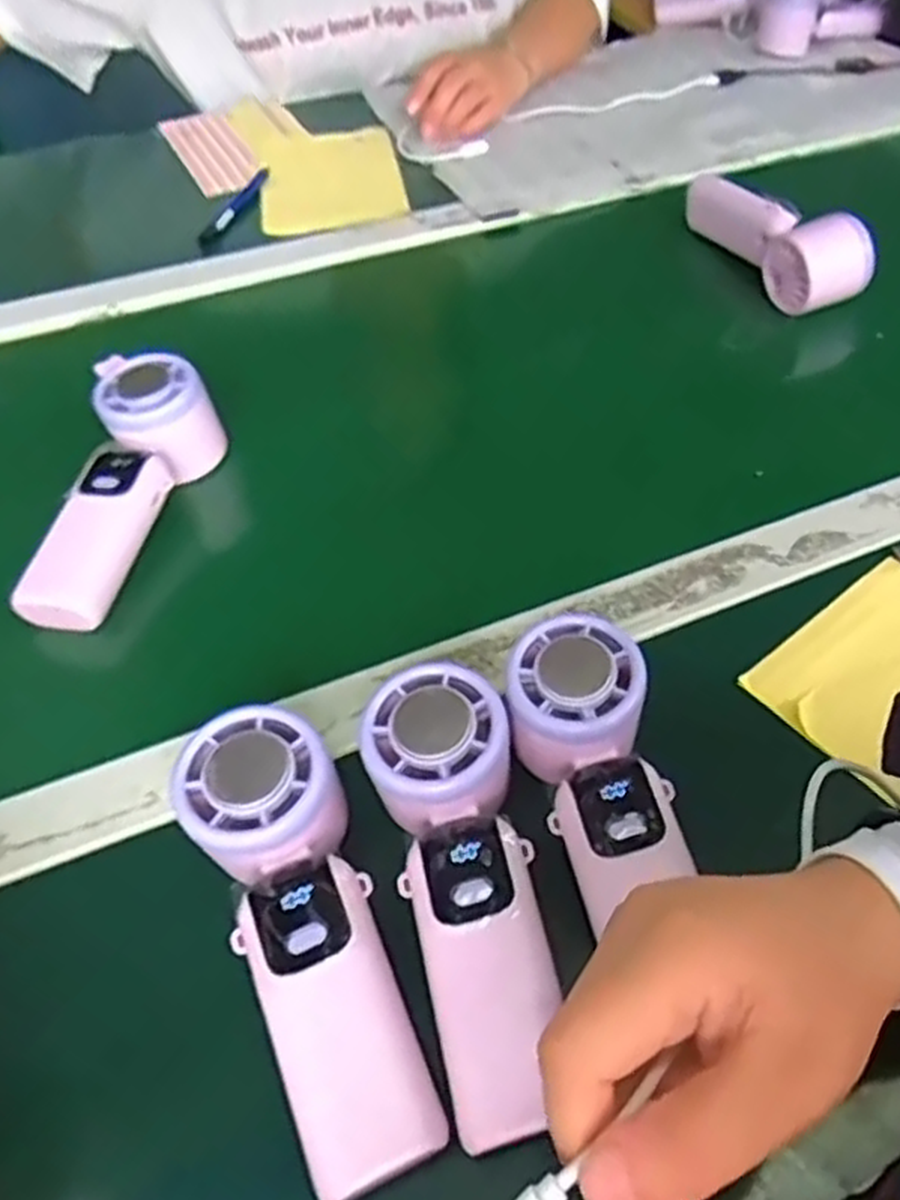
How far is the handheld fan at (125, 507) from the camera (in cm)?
47.2
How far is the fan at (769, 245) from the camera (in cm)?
64.3
